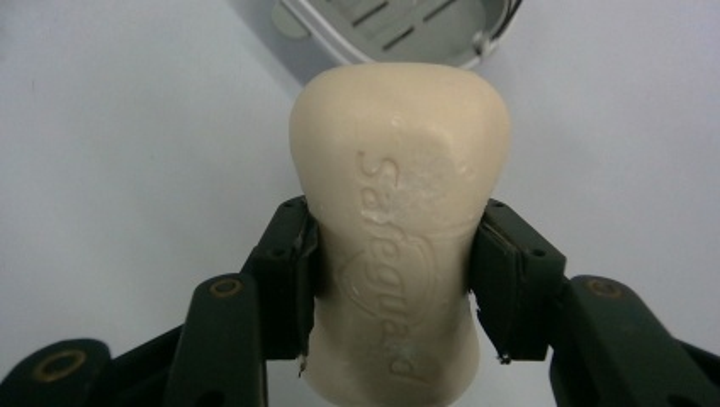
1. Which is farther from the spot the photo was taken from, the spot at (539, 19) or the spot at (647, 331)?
the spot at (539, 19)
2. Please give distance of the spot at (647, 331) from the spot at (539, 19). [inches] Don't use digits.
eight inches
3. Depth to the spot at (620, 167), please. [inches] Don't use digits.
seven inches
